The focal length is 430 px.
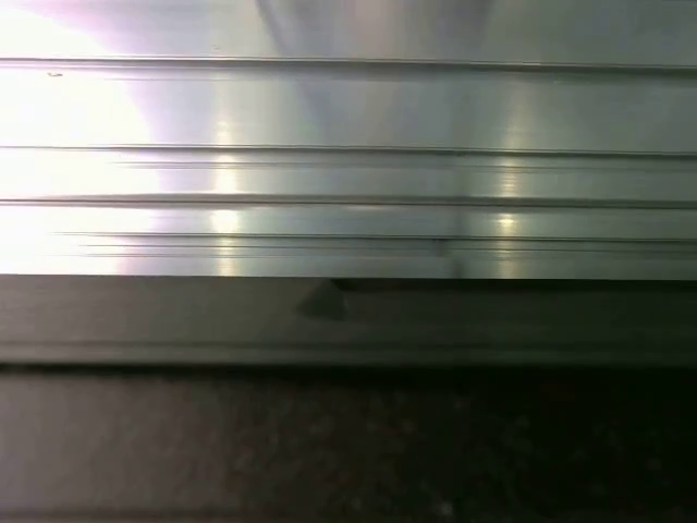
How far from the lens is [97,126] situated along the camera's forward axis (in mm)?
205

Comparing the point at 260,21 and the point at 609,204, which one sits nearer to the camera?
the point at 260,21

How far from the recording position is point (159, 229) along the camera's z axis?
0.238 metres

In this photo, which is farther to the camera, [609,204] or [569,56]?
[609,204]

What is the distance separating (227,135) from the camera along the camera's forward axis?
0.675 ft

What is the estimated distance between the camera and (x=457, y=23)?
0.191 meters

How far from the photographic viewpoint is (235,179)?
8.56 inches

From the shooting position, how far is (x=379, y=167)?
215 millimetres

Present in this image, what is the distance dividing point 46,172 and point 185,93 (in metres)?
0.086

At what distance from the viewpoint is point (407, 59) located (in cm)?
19.1

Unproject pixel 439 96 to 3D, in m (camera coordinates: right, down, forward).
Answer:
(0.043, -0.080, 0.197)

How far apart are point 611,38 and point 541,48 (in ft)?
0.103

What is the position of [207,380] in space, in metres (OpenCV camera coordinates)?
(-0.058, 0.046, 0.179)

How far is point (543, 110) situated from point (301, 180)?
0.120 meters

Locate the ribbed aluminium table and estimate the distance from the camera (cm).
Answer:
(349,162), 21.3 cm

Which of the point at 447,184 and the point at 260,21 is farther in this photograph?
the point at 447,184

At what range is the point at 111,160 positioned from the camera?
0.702 feet

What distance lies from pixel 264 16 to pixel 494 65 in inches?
4.17
